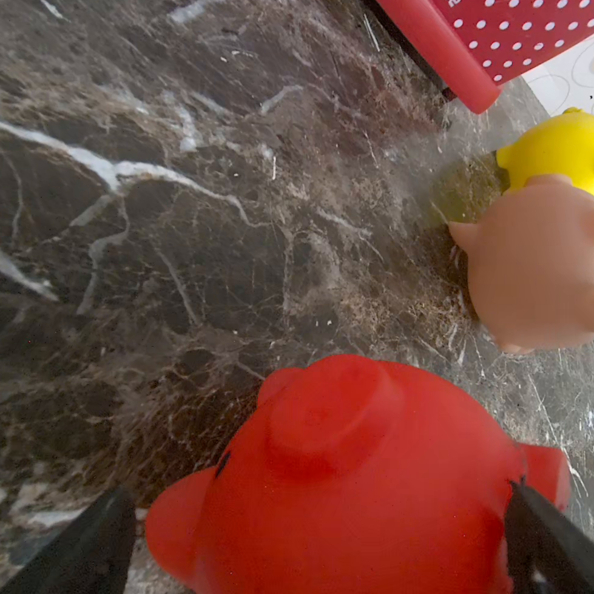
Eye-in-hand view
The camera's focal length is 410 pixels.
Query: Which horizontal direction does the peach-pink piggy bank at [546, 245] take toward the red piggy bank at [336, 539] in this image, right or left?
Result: left
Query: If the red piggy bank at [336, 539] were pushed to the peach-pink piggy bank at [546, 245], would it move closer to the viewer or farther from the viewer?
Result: farther
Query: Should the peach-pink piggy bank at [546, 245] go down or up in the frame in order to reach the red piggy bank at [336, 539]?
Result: down
